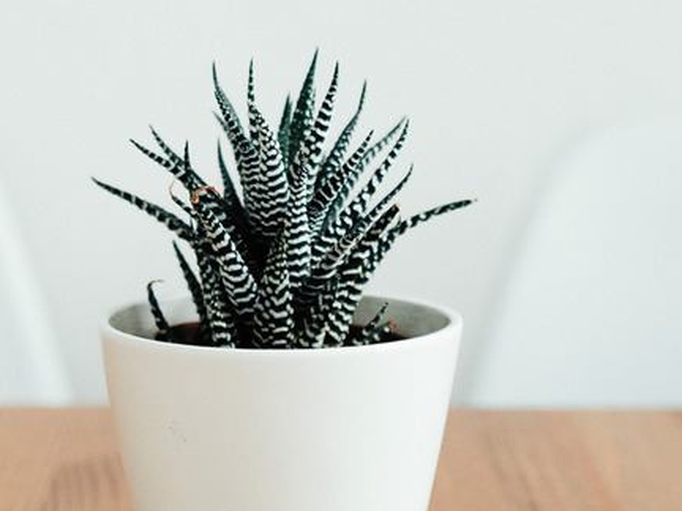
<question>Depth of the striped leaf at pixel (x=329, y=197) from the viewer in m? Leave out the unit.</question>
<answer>0.618</answer>
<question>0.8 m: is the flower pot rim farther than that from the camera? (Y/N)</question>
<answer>N.</answer>
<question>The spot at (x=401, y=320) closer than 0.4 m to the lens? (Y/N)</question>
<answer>N.</answer>
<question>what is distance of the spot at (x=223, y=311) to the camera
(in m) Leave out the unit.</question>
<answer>0.603</answer>
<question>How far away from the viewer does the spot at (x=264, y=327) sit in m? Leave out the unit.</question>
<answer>0.600</answer>
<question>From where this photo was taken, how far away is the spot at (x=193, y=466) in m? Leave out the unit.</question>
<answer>0.594</answer>
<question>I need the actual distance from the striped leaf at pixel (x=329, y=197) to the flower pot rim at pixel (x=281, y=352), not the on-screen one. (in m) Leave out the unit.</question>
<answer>0.069</answer>
